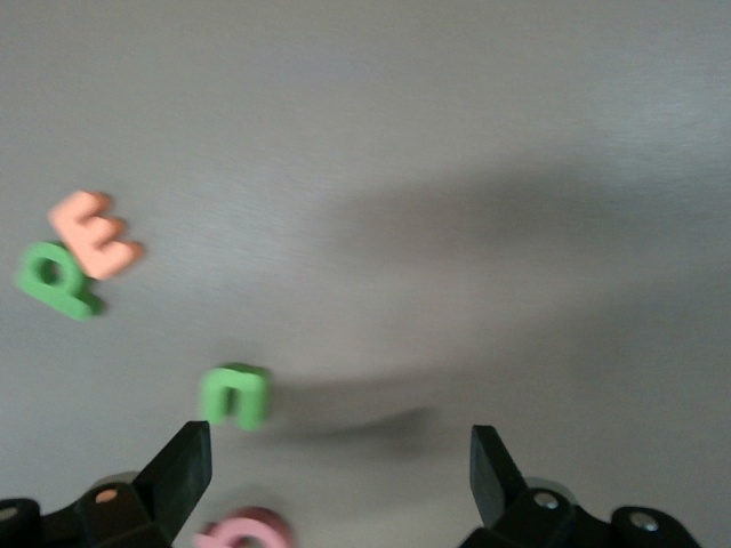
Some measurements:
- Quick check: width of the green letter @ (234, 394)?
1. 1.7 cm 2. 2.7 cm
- 2.
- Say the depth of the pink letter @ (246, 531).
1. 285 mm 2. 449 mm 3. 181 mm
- 3.
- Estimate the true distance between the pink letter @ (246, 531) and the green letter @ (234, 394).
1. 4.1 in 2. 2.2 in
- 2.
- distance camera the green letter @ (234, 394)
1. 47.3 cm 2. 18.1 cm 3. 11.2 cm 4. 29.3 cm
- 2.
